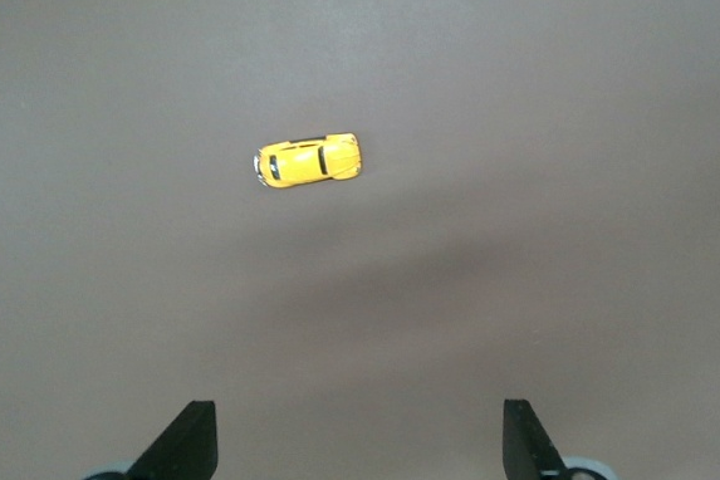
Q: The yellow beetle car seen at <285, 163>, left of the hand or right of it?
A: left
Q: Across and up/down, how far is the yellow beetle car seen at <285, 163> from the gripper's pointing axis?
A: 101 mm to the left, 96 mm up
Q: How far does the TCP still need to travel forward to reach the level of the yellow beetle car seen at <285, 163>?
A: 351 mm
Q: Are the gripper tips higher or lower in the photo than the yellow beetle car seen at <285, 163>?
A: lower
